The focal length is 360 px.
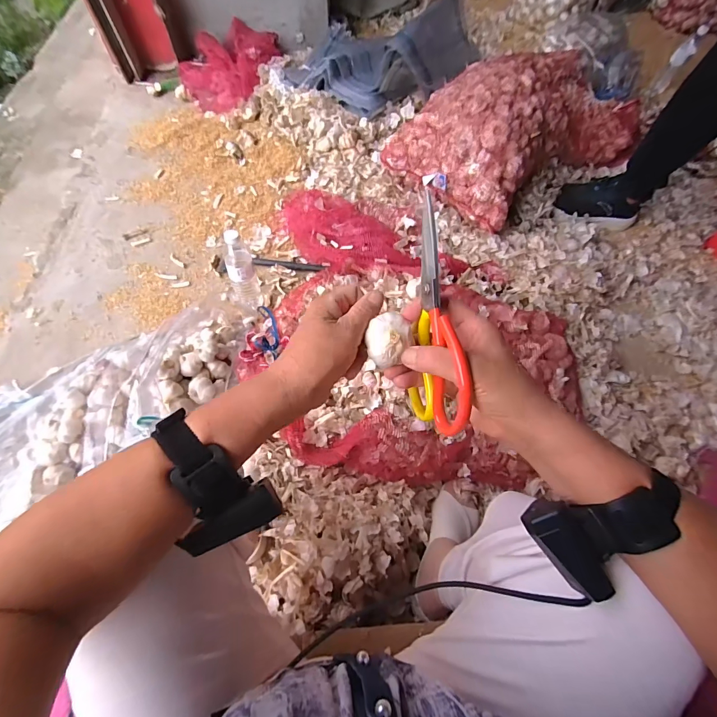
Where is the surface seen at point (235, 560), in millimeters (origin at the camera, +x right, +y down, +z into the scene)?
(-124, 203, 363)

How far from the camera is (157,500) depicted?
9.18 inches

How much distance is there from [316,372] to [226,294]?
0.784 m

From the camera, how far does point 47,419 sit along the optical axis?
73.4cm

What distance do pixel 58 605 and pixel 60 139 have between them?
5.901 feet

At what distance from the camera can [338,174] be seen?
1112mm

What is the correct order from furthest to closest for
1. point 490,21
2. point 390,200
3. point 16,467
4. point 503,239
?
point 490,21 → point 390,200 → point 503,239 → point 16,467

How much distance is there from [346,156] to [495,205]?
52.2 cm

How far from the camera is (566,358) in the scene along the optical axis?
2.796ft

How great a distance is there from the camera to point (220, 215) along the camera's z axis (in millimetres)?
1088

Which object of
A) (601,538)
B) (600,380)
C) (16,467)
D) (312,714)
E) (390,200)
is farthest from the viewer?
(390,200)

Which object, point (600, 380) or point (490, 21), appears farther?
point (490, 21)

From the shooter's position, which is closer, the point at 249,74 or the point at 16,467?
the point at 16,467

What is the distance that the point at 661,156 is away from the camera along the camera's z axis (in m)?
0.921

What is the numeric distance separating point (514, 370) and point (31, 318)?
113.1 centimetres

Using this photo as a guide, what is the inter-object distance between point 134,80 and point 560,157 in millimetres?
1540

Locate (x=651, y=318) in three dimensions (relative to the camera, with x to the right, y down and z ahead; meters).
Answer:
(0.806, -0.110, 0.992)

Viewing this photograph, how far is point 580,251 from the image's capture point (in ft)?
3.144

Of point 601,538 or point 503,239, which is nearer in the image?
point 601,538

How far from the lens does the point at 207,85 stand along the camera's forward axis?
1.316m

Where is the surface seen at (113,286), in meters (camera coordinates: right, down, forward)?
(-0.649, -0.191, 0.952)

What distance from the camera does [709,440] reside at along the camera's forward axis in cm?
81.3

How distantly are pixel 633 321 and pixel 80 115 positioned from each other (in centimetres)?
208.4
